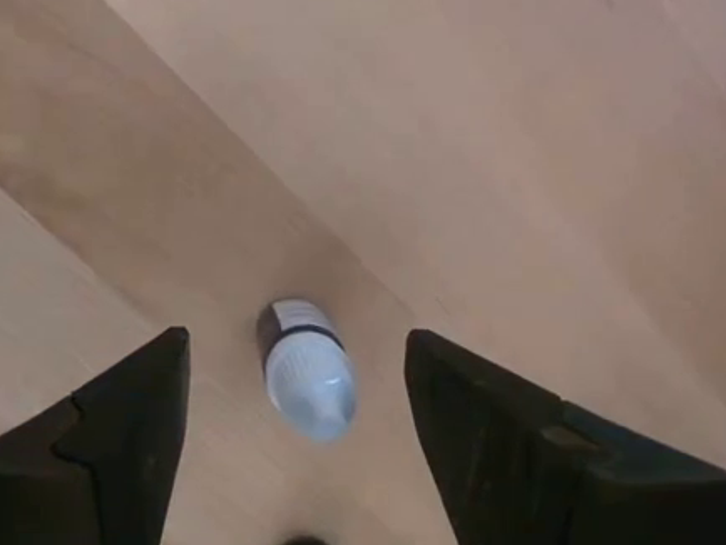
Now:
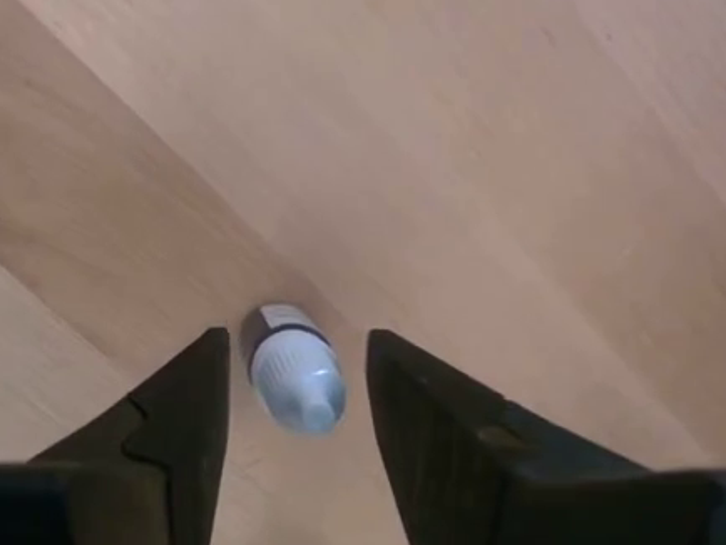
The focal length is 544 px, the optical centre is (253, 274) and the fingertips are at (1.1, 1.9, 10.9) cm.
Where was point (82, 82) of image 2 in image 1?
[126, 45]
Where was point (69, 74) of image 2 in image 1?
[113, 37]
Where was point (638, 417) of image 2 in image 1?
[673, 389]
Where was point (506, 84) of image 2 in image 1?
[555, 52]
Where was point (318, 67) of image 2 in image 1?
[361, 31]
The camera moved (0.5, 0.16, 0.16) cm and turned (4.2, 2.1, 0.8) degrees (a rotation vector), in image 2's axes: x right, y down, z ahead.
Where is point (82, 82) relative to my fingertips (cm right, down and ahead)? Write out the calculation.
Same point in image 1: (126, 45)
Lens distortion: small
With the camera's turn undone = (126, 45) rotated by (-4.2, -2.1, -0.8) degrees = (106, 91)
Disparity in x = 106 − 82 = 24 px
Pixels from centre = 106 − 253 = -147 px
Depth = (focal length × move right − pixels from centre × move ahead) / disparity = (544 × 0.5 − (-147) × 0.16) / 24 = (272 − (-23.52)) / 24 = 295.52 / 24 = 12.3 cm
Right of the camera = (x − centre x) × depth / focal length = (82 − 253) × 12.3 / 544 = -3.9 cm
Down from the camera = (y − centre y) × depth / focal length = (82 − 274) × 12.3 / 544 = -4.3 cm
Offset = (right, down, depth) − fingertips = (-3.9, -4.3, 12.3) − (1.1, 1.9, 10.9) = (-5.0, -6.2, 1.4) cm
Is that point where the fingertips would close? no
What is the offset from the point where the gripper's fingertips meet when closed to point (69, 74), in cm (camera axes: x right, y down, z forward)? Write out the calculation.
Same point in image 1: (113, 37)
Lens distortion: small
With the camera's turn undone = (113, 37) rotated by (-4.2, -2.1, -0.8) degrees = (93, 83)
Disparity in x = 93 − 69 = 24 px
Pixels from centre = 93 − 253 = -160 px
Depth = (focal length × move right − pixels from centre × move ahead) / disparity = (544 × 0.5 − (-160) × 0.16) / 24 = (272 − (-25.6)) / 24 = 297.6 / 24 = 12.4 cm
Right of the camera = (x − centre x) × depth / focal length = (69 − 253) × 12.4 / 544 = -4.2 cm
Down from the camera = (y − centre y) × depth / focal length = (74 − 274) × 12.4 / 544 = -4.6 cm
Offset = (right, down, depth) − fingertips = (-4.2, -4.6, 12.4) − (1.1, 1.9, 10.9) = (-5.3, -6.5, 1.5) cm
Is that point where the fingertips would close? no
